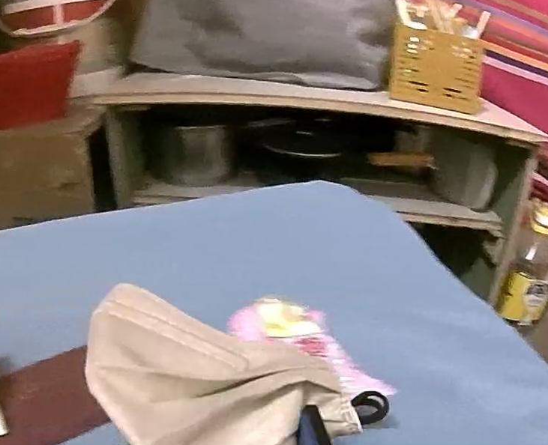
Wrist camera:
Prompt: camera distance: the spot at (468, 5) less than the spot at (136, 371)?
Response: No.

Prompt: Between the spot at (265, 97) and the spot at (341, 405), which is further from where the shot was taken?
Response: The farther one is the spot at (265, 97).

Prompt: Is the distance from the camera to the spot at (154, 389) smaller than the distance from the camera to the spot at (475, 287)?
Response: Yes.

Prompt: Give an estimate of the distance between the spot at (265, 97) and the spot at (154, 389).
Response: Estimated: 62.4 cm.

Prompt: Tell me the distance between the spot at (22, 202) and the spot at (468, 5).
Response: Roughly 100.8 cm in a straight line.

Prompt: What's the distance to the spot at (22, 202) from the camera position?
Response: Roughly 63.2 cm.

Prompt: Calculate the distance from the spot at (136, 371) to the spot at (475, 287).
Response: Estimated: 94.1 cm.

